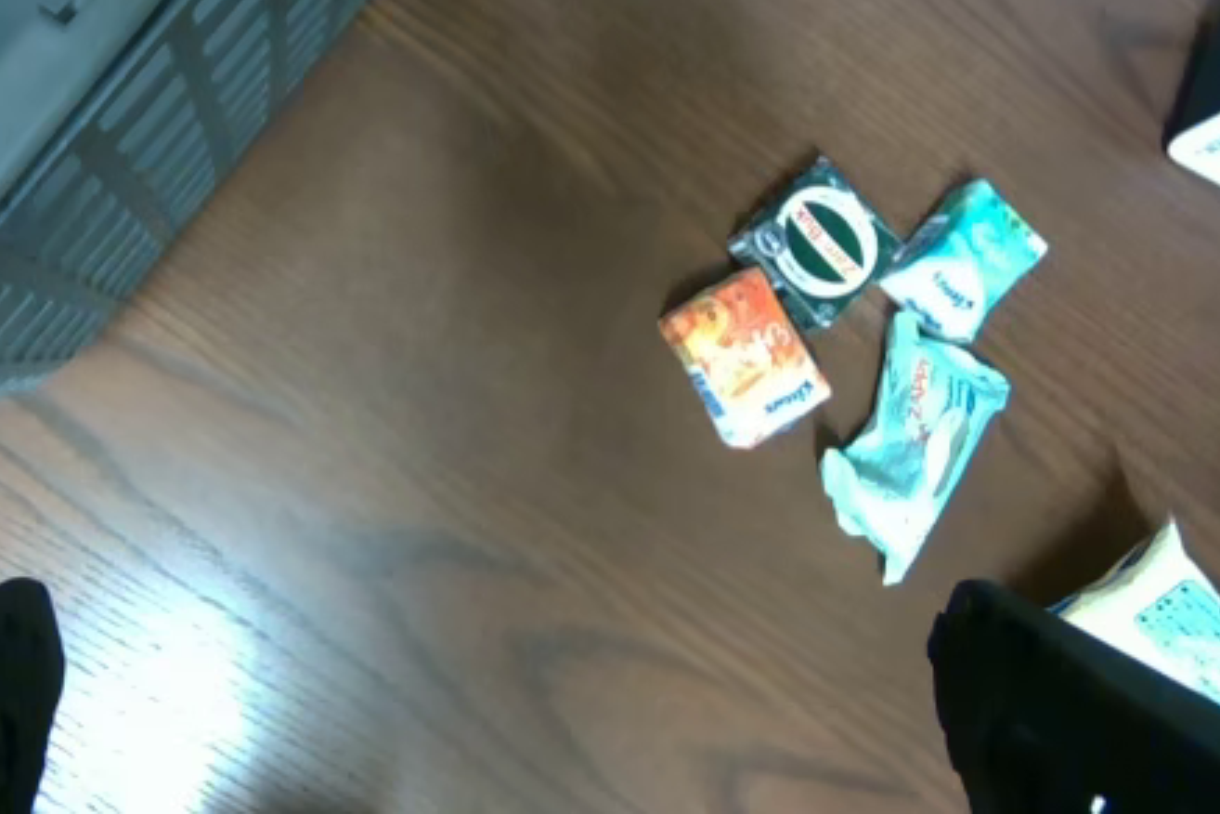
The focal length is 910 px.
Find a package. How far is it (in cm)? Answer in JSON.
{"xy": [892, 475], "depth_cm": 44.1}
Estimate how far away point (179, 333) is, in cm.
42.2
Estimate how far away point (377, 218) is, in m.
0.443
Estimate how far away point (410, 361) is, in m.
0.437
